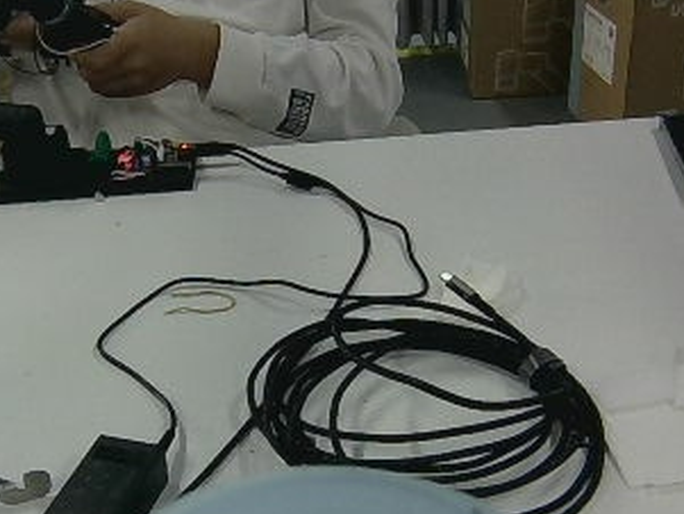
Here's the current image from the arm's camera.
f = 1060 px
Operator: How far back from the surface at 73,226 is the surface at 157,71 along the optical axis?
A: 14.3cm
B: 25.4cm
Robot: B
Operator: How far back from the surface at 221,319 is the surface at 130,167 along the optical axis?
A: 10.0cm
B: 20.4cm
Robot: B
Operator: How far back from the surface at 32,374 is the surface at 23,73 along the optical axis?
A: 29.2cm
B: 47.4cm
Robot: B
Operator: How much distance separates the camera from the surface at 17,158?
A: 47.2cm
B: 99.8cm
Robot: B
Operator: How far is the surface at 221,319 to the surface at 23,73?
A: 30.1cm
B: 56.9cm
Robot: B
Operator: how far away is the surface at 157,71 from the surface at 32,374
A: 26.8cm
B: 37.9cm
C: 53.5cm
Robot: C
